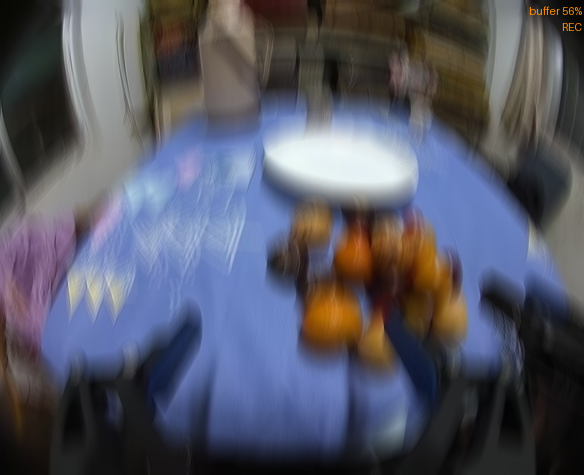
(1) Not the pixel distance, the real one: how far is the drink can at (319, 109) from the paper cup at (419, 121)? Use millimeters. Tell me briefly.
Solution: Around 310 mm, point to point.
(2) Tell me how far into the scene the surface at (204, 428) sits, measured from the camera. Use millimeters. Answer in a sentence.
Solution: It's 122 mm away.
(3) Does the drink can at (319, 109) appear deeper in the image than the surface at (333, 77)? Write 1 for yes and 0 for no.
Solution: 0
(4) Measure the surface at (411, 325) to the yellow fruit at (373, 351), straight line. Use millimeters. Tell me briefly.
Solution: ~58 mm
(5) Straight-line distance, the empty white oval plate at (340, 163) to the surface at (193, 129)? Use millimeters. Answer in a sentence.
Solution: That's roughly 453 mm.
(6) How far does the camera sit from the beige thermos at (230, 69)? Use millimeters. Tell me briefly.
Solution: Close to 395 mm.
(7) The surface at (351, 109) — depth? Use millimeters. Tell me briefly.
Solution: About 649 mm.
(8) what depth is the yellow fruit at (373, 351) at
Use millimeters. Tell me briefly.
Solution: Estimated at 140 mm.
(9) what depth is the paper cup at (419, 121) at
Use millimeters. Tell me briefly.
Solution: 498 mm.
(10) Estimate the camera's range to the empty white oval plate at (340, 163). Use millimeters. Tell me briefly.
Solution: Around 367 mm.
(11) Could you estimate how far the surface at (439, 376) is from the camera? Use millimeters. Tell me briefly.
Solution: Depth: 56 mm.
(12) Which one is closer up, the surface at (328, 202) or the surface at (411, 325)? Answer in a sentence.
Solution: It's the surface at (411, 325).
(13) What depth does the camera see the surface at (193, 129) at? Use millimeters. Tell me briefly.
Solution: 538 mm from the camera.
